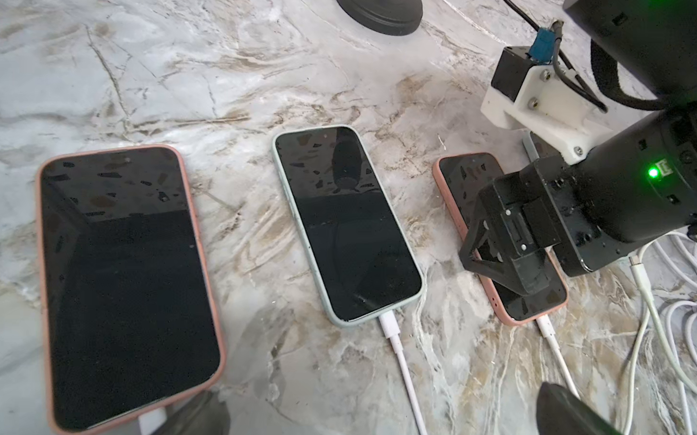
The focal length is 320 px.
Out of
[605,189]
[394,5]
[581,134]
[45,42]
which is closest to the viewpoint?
[605,189]

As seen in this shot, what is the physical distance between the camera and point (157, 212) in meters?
0.204

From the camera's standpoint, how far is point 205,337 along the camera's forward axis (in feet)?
0.592

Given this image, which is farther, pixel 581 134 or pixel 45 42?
pixel 45 42

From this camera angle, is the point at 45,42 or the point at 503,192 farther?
the point at 45,42

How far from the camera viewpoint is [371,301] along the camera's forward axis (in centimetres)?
21.0

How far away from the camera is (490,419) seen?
0.202 m

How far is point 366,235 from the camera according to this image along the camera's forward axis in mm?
232

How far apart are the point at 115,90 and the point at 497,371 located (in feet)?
1.086

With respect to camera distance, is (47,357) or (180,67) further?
(180,67)

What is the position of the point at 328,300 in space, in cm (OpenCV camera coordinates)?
(-1.1, 4.9, 20.5)

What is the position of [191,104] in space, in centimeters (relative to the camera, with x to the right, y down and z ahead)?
(-11.7, -8.0, 26.0)

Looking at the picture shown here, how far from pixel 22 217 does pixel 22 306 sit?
49 mm

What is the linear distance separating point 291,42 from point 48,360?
0.932ft

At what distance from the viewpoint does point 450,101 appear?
0.345 metres

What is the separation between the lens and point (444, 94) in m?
0.347

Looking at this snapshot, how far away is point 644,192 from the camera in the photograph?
0.143 m

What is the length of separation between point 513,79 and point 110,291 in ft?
0.867

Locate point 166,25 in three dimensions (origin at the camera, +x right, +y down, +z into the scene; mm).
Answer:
(-151, -152, 291)

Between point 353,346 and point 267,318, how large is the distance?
0.181ft

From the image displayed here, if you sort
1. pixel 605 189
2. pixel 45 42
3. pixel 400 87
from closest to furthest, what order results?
pixel 605 189 → pixel 45 42 → pixel 400 87

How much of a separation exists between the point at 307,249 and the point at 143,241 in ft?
0.301

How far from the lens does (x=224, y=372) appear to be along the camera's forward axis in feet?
0.604
